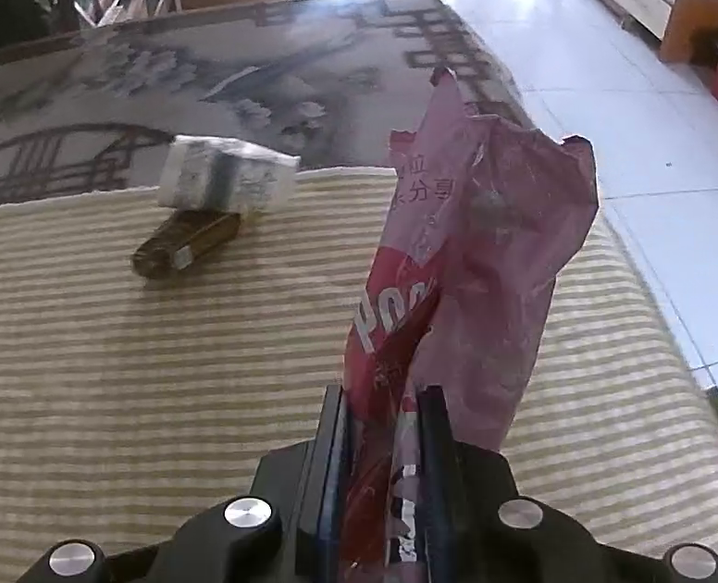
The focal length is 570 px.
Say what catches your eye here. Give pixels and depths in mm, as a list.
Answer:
- brown wrapper [185,245]: 340 mm
- striped tablecloth [14,384]: 306 mm
- rolled paper packet [227,185]: 341 mm
- patterned grey rug [217,79]: 527 mm
- pink snack wrapper [476,273]: 119 mm

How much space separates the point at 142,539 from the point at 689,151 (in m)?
2.015

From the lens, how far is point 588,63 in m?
2.060

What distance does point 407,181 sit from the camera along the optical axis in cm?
11.4

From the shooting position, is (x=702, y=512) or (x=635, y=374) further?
(x=635, y=374)

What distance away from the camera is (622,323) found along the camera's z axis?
0.340 m

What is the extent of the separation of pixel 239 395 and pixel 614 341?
22.9cm

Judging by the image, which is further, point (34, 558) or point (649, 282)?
point (649, 282)

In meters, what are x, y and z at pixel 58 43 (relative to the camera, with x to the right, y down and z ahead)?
(-0.385, -0.309, 0.603)

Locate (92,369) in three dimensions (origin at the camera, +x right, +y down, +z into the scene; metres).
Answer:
(-0.160, 0.048, 0.316)

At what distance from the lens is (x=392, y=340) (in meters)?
0.114

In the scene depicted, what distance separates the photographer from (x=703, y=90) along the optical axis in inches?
78.44

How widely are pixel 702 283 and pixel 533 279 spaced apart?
148.8 cm

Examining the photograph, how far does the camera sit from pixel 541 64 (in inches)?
80.01

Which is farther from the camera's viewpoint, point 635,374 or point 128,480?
point 635,374

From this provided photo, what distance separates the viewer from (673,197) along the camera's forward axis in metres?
1.541

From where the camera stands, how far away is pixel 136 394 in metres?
0.307

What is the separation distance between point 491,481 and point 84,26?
3.697 feet
